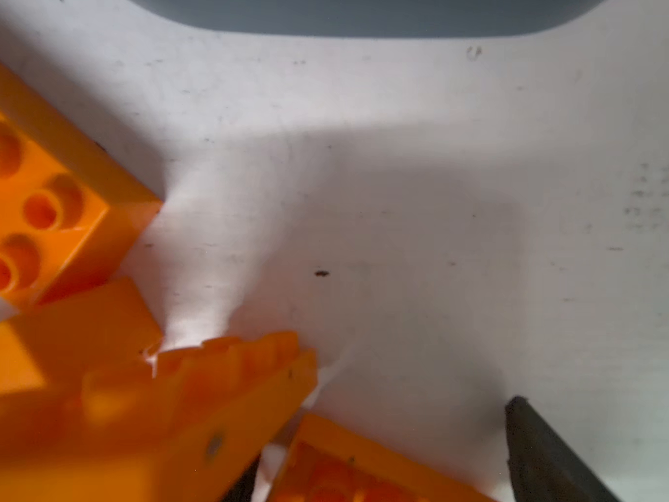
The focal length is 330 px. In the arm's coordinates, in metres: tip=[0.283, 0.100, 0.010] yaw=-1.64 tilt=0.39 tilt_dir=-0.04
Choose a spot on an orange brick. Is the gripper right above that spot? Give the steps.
Orange brick: pixel (375, 487)
Going straight down, the gripper lands at: (386, 409)
Offset right in the picture ≈ -0.003 m
Offset up in the picture ≈ -0.015 m
Picture right, in the arm's axes = (cos(yaw), sin(yaw)) = (cos(-1.64), sin(-1.64)) = (-0.069, -0.998)
Picture up, in the arm's axes = (-sin(yaw), cos(yaw)) = (0.998, -0.069)
Move = offset right × picture right + offset up × picture up = -0.003 × (-0.069, -0.998) + (-0.015) × (0.998, -0.069) = (-0.015, 0.004) m
New position = tip + move = (0.283, 0.100) + (-0.015, 0.004) = (0.268, 0.104) m
Length of the move = √((-0.015)² + 0.004²) = 0.016 m
Lined up (within 0.02 m)? 0.016 < 0.02, so yes
